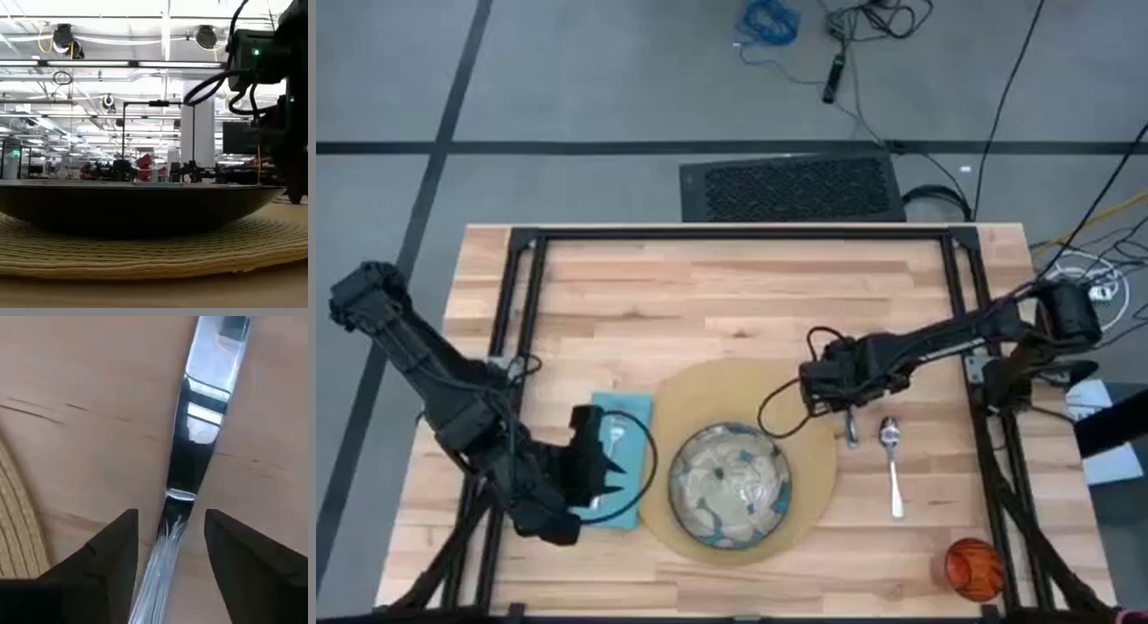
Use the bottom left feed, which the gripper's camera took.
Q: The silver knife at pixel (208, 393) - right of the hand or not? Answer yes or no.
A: yes
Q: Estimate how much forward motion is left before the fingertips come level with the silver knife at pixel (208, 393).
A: around 0.5 in
